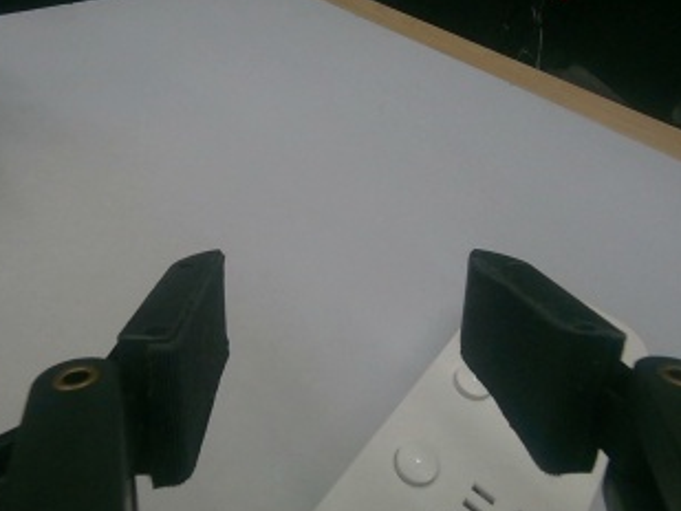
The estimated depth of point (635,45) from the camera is 1.745 meters.
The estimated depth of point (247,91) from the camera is 0.406 meters.
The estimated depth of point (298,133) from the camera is 0.367 meters.
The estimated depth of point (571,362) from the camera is 0.075 meters.
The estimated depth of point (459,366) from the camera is 0.198 meters.
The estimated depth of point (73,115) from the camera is 0.351 meters.
